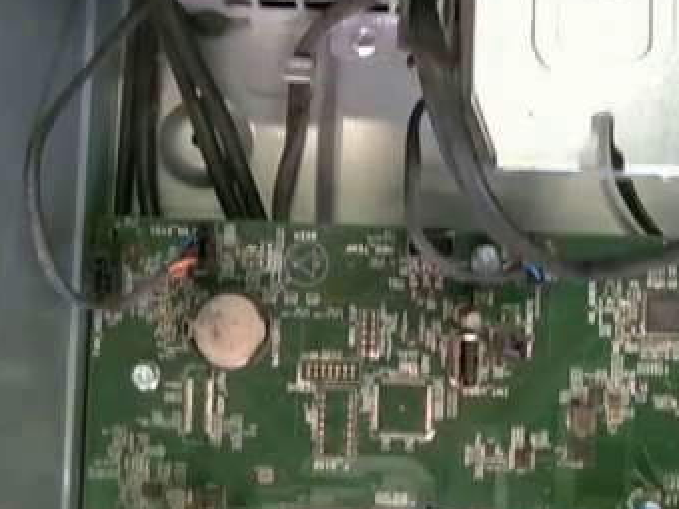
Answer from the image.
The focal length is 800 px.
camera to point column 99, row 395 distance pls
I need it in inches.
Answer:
Approx. 9.0 inches
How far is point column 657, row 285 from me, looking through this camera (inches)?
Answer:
Approx. 8.8 inches
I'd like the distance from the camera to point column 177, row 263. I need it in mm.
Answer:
Approx. 205 millimetres
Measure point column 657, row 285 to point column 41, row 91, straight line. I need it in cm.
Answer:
Approx. 17.2 centimetres
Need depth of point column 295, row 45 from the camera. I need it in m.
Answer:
Approx. 0.242 metres
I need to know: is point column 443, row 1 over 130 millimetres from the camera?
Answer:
Yes
